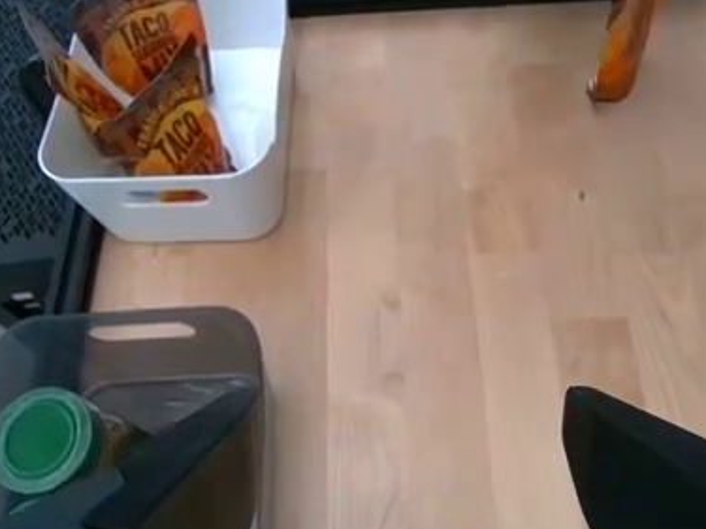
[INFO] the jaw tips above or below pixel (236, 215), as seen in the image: Below
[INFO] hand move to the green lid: Left: 0.14 m, down: 0.08 m, forward: 0.12 m
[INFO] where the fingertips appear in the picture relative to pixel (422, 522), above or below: Above
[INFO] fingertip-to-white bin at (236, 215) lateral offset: Left: 0.09 m
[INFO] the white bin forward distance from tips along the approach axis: 0.29 m
